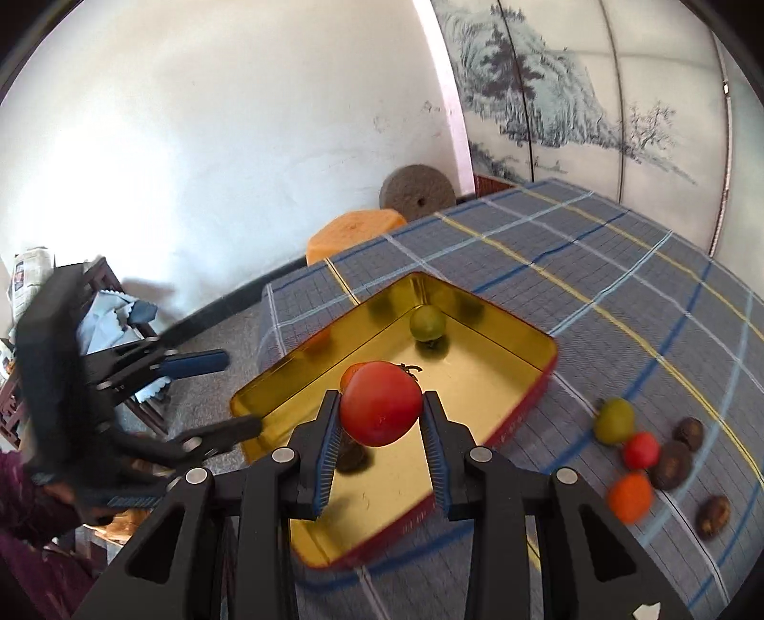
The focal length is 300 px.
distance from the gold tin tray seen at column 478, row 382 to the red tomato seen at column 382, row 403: 17 cm
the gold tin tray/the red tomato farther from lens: the gold tin tray
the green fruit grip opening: 4 cm
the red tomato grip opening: 3 cm
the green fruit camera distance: 28 cm
